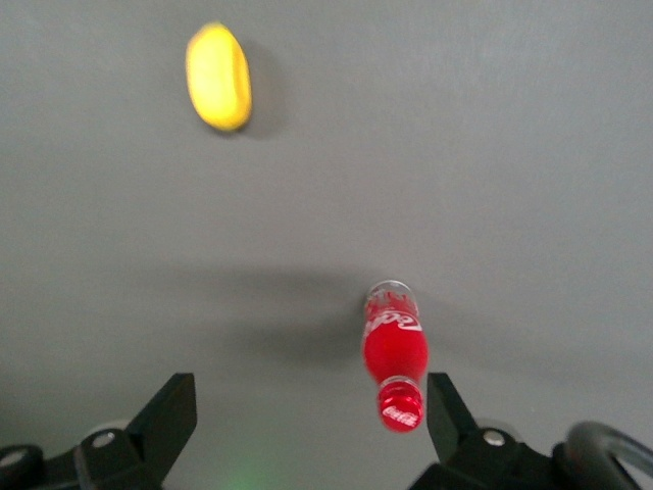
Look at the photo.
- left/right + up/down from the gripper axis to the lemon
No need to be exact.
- 0.08 m left; 0.17 m up
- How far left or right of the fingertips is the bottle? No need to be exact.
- 0.05 m right
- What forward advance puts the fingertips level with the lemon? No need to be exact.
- 0.20 m
